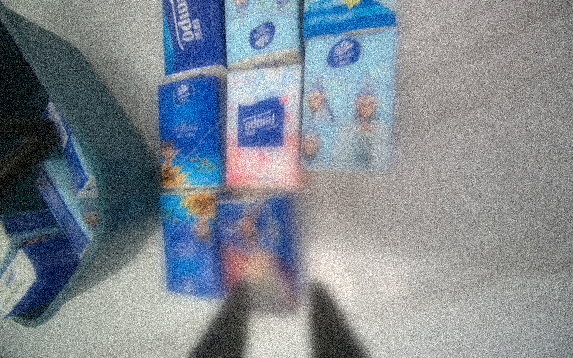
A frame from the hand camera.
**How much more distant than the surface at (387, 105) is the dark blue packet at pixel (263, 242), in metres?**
about 0.022m

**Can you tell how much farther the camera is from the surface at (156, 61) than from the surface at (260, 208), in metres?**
about 0.055m

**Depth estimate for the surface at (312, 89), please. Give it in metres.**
about 0.119m

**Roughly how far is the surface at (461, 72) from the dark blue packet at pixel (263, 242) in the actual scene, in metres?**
about 0.156m

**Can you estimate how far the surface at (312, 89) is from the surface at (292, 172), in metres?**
about 0.048m

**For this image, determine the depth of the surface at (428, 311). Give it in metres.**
about 0.131m

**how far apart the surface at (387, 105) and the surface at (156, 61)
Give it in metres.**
about 0.201m

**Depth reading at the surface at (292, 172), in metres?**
about 0.125m

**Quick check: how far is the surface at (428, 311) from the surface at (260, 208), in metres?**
about 0.127m

